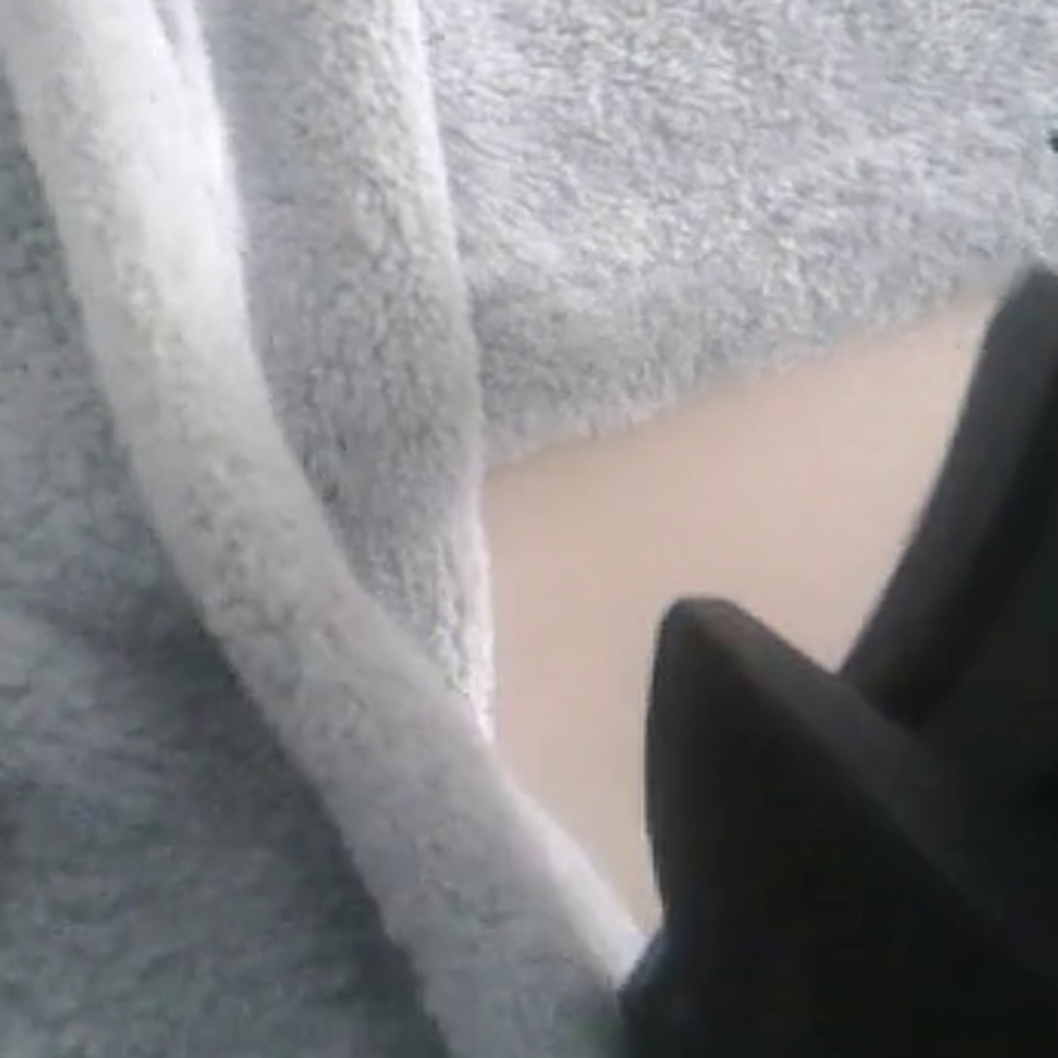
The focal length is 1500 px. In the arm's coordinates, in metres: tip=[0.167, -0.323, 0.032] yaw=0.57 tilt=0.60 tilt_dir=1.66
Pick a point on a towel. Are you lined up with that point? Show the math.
Towel: pixel (32, 173)
Going straight down, the gripper lands at: (239, 752)
Gap right in the image ≈ -0.022 m
Gap up in the image ≈ 0.059 m
Image right, in the arm's axes = (cos(yaw), sin(yaw)) = (cos(0.57), sin(0.57)) = (0.842, 0.540)
Image up, in the arm's axes = (-sin(yaw), cos(yaw)) = (-0.540, 0.842)
Move = gap right × image right + gap up × image up = -0.022 × (0.842, 0.540) + 0.059 × (-0.540, 0.842) = (-0.050, 0.038) m
New position = tip + move = (0.167, -0.323) + (-0.050, 0.038) = (0.117, -0.285) m
Distance to move = √((-0.050)² + 0.038²) = 0.063 m
Lined up (within 0.02 m)? 0.063 ≥ 0.02, so no
